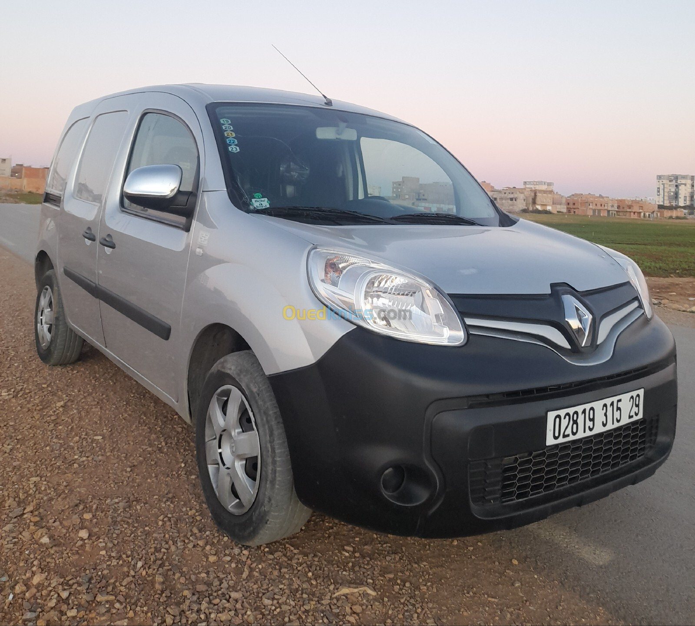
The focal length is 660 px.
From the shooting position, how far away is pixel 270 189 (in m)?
2.77

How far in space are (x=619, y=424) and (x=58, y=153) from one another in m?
4.15

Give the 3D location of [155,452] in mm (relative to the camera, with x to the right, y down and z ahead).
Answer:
(-954, 693, 3281)

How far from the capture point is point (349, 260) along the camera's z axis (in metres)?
2.17

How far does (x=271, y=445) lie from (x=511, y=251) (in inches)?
45.1

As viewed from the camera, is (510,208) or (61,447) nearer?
(61,447)

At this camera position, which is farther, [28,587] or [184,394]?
[184,394]

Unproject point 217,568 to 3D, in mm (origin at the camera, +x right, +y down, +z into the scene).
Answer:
(-453, 891, 2295)

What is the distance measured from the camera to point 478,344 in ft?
6.61

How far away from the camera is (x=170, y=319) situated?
2.80 m

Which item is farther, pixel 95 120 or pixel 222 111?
pixel 95 120

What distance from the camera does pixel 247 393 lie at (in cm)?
226

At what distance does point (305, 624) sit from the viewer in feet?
6.63

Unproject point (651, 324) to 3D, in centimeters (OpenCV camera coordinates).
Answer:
(118, 4, 255)

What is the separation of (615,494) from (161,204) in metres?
2.37

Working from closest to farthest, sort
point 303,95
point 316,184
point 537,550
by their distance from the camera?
point 537,550, point 316,184, point 303,95

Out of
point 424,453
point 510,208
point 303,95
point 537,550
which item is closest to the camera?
point 424,453

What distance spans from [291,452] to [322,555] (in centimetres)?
53

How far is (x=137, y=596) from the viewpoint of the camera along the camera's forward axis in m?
2.12

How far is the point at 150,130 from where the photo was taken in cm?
339

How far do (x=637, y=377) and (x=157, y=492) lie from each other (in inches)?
78.2

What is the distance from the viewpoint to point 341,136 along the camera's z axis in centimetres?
336

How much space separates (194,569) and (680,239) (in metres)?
47.6
